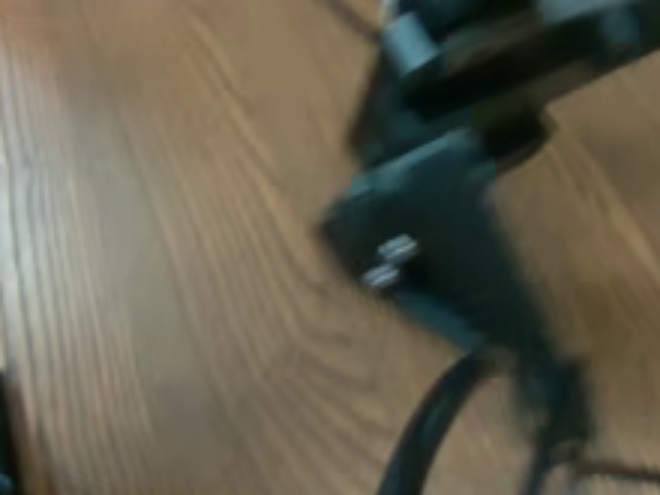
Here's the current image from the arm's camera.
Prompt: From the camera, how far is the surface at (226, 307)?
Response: It's about 0.567 m away.

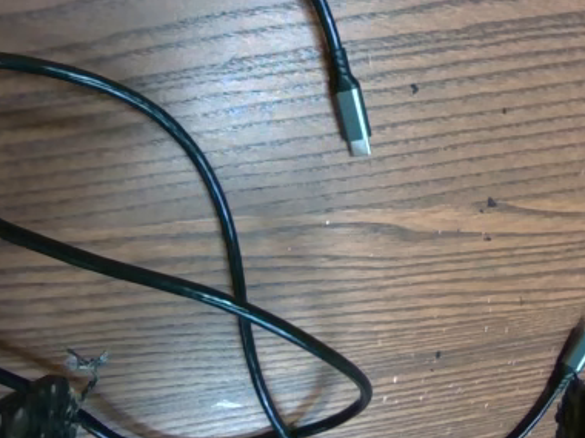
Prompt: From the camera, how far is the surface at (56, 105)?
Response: It's about 0.178 m away.

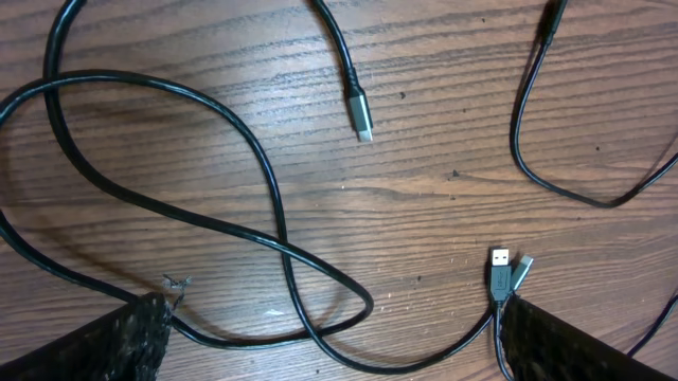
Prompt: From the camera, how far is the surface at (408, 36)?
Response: It's about 0.204 m away.

